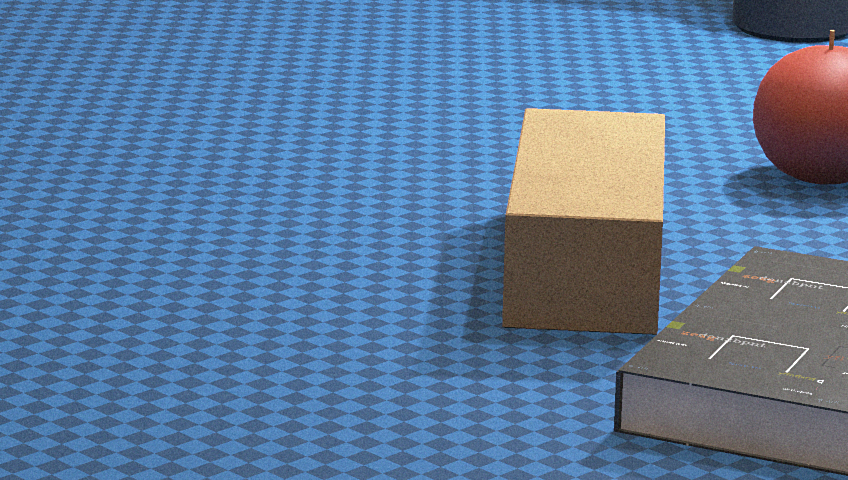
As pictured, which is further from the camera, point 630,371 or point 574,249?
point 574,249

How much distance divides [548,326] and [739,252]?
15.1cm

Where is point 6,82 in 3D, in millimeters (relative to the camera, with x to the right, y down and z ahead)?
(-246, -93, 1688)

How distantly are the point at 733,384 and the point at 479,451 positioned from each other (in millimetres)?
108

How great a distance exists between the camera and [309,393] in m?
1.236

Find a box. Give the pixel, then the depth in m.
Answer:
[585,222], 1.295 m

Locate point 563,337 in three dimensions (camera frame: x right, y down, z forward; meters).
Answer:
(0.064, 0.044, 1.306)

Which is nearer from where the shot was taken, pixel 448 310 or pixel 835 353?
pixel 835 353

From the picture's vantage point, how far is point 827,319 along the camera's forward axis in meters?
1.254

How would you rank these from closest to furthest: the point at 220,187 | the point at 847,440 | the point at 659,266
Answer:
the point at 847,440, the point at 659,266, the point at 220,187

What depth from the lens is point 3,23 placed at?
1816 millimetres

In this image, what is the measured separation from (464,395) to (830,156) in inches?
13.46

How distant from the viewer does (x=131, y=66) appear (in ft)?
5.662

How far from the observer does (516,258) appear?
4.278 feet

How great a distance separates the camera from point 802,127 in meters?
1.493

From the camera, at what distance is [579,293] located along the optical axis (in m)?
1.307

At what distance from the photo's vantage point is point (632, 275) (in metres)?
1.302

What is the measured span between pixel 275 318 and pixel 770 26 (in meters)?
0.587
